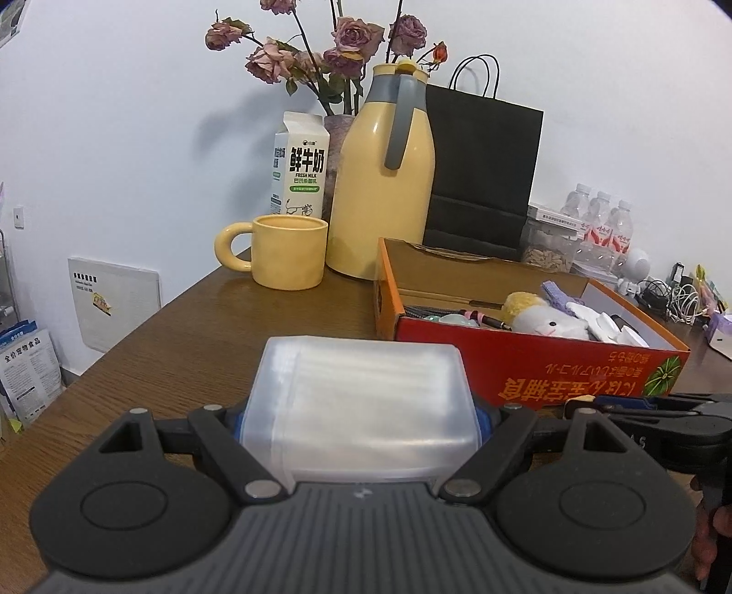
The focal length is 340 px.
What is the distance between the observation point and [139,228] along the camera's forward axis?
29.25 inches

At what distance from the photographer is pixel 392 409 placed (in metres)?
0.110

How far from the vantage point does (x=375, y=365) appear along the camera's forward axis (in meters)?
0.125

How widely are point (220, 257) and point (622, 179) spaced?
839mm

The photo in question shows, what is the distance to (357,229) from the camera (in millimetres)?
446

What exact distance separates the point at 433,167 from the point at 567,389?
34.6 centimetres

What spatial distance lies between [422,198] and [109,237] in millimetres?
863

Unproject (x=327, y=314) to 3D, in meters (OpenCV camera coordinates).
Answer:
(-0.039, 0.010, 0.360)

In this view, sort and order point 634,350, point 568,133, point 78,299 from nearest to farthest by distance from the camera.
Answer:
point 634,350
point 568,133
point 78,299

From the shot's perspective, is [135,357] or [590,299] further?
[590,299]

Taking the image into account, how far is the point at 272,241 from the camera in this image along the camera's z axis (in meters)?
0.378

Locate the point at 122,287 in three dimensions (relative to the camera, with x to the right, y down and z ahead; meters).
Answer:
(-0.695, -0.050, 0.803)

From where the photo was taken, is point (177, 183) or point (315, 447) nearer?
point (315, 447)

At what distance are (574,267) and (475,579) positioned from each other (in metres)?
0.683

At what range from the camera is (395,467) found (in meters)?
0.097

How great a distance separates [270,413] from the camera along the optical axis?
105mm

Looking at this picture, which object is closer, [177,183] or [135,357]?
[135,357]

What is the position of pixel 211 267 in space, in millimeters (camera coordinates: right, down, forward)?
(-370, -91, 767)

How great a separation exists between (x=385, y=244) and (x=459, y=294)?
0.118 m

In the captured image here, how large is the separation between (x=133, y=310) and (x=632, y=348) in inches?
42.49

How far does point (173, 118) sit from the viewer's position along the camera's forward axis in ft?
2.066

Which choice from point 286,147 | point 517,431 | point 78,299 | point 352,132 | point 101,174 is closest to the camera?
point 517,431

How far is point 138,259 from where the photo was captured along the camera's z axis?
77.7cm
